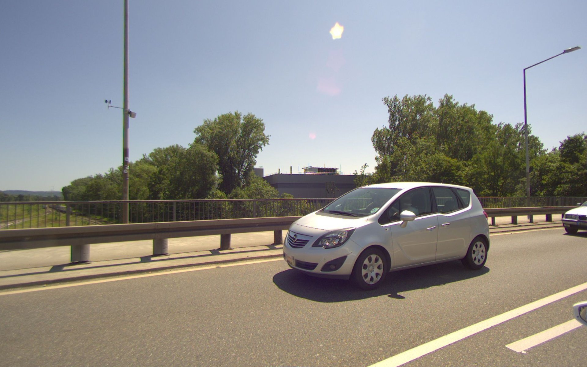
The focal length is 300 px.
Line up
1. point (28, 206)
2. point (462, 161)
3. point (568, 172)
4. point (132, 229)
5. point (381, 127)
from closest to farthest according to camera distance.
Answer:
point (132, 229)
point (28, 206)
point (568, 172)
point (462, 161)
point (381, 127)

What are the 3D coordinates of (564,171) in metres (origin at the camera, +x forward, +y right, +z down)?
(32.74, 29.21, -1.49)

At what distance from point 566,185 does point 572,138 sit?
247 inches

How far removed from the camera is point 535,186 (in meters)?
41.3

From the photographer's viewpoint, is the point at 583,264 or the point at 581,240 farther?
the point at 581,240

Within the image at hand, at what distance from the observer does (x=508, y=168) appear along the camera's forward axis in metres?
46.6

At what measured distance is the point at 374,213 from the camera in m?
4.69

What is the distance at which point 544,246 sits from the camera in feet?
24.9

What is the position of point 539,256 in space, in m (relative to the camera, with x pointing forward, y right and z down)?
(6.51, 5.28, 1.46)

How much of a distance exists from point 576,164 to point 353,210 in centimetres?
4010

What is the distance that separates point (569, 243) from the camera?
807 centimetres

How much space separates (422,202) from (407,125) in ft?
231

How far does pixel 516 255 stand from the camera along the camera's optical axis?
659 centimetres

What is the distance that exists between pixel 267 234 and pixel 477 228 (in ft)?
16.4

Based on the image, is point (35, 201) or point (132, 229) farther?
point (35, 201)

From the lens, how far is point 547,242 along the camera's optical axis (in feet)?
26.3

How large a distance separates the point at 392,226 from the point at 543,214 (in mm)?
13324

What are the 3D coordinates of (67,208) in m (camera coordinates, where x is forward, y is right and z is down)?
(7.61, -5.78, 0.55)

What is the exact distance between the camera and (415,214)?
16.1 feet

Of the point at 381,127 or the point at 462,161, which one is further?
the point at 381,127

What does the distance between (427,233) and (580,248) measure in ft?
17.8

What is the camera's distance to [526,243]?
7.95 meters

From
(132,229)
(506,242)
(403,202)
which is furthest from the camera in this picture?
(506,242)
